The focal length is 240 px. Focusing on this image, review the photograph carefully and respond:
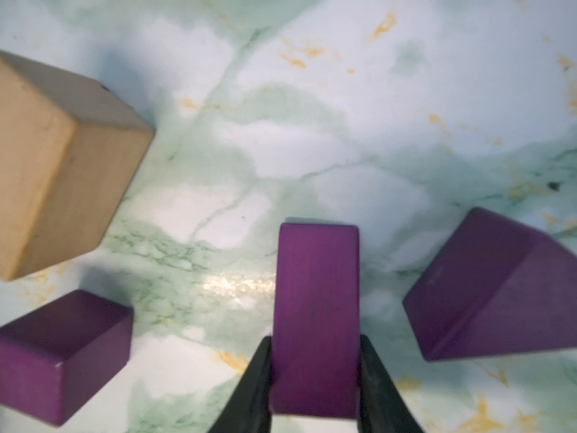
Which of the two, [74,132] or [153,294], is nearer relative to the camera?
[74,132]

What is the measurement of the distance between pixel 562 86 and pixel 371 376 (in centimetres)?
10.2

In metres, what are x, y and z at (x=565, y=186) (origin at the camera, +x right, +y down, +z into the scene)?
(0.092, -0.009, 0.073)

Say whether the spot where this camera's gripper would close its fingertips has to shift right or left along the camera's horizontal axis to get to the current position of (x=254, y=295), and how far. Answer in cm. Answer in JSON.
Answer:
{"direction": "left", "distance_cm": 2.2}

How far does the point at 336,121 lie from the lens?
0.08 meters

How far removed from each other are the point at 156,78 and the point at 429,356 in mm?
124

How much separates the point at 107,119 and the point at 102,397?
129 mm

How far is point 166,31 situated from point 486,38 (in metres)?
0.11

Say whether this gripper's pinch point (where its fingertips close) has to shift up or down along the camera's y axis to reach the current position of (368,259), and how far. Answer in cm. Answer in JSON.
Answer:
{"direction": "up", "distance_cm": 3.3}

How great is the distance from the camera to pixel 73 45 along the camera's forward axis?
97 mm

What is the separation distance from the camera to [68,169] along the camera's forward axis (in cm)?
7.4

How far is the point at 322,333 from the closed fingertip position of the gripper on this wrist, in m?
0.02

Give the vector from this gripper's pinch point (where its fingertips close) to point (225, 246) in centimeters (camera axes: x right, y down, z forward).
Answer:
(-3.3, -3.7, 0.5)

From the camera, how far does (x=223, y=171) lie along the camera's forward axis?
95mm

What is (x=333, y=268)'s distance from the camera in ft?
0.28

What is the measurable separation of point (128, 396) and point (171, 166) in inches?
4.31

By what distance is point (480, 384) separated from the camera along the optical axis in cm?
9.2

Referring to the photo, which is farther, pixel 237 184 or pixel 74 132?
pixel 237 184

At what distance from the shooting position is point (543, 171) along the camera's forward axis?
74 mm

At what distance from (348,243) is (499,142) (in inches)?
2.31

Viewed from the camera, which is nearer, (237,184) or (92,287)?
(237,184)

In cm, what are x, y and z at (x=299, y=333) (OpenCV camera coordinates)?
(0.4, 3.7, 8.3)

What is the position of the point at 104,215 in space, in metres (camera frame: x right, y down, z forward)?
(-0.072, 0.000, 0.100)

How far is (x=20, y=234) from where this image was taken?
0.08 metres

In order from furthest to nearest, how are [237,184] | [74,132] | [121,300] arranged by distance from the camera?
[121,300]
[237,184]
[74,132]

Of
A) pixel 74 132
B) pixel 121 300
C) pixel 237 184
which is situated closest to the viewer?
pixel 74 132

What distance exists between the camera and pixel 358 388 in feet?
0.26
